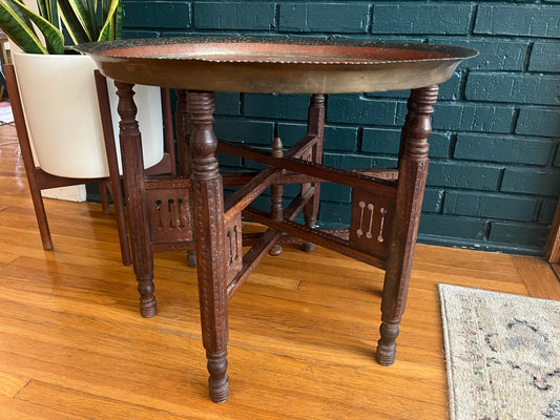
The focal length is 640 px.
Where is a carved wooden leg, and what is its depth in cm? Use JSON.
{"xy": [209, 240], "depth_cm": 82.9}
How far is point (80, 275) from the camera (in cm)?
120.8
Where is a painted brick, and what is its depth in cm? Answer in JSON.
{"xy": [468, 117], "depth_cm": 124.1}
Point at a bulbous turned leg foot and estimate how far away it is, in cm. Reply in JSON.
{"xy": [218, 376], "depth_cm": 90.1}
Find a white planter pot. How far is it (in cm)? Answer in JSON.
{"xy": [78, 116], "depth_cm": 112.7}
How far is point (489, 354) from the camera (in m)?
0.992
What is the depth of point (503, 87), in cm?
120.5
